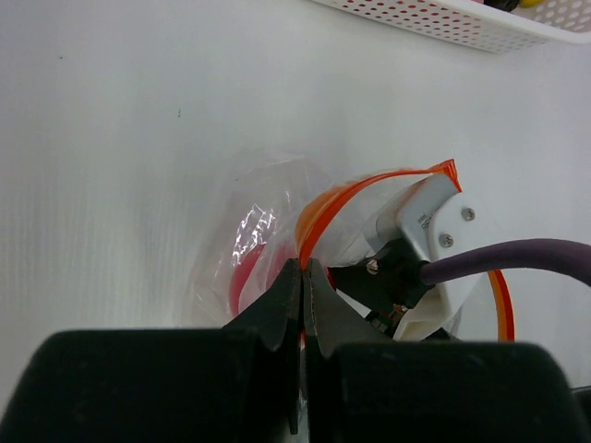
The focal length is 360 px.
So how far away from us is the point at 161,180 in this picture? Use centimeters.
27.7 centimeters.

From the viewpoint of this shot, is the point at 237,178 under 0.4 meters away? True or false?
True.

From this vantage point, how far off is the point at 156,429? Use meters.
0.029 meters.

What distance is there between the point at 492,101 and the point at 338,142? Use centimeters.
19.5 centimeters.

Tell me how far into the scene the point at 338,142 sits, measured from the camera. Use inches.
12.9 inches.

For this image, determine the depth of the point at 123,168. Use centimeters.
26.7 centimeters.

